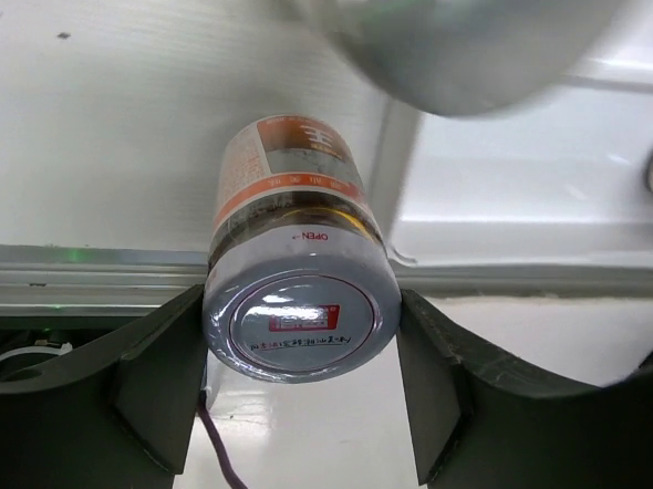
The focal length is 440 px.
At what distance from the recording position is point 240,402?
1.137ft

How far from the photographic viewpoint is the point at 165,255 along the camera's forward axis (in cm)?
26.1

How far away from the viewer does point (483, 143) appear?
25.1cm

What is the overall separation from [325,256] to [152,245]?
0.17 m

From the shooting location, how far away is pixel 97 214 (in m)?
0.24

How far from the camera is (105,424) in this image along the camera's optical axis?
0.249 feet

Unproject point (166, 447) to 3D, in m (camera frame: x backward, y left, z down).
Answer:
(-0.105, 0.039, 0.050)

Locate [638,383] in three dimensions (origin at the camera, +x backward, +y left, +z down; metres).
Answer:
(-0.039, -0.028, 0.013)

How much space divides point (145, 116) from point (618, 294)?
1.253 ft

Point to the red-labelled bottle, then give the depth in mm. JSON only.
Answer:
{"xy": [300, 300], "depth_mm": 124}

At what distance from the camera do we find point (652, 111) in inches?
10.23

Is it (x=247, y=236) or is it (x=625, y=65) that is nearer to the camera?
(x=247, y=236)

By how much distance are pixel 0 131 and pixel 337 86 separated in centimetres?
16.4

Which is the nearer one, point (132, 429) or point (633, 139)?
point (132, 429)

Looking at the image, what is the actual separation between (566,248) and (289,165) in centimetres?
21.0

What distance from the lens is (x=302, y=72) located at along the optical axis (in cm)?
21.5

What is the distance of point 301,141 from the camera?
0.551 ft

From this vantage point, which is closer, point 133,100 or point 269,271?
point 269,271
